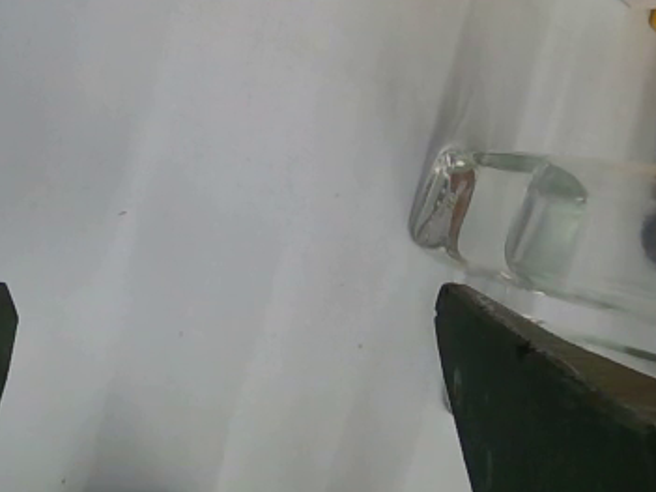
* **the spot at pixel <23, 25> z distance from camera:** 8.8 inches.
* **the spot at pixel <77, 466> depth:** 10.5 inches.
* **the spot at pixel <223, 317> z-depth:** 11.7 inches.
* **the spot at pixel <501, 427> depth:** 4.7 inches.
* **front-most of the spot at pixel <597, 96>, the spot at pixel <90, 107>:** The spot at pixel <90, 107>.
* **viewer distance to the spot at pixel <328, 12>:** 12.0 inches.
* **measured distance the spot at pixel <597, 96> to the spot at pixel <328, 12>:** 8.0 inches.
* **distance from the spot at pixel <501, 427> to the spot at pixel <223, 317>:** 7.5 inches.
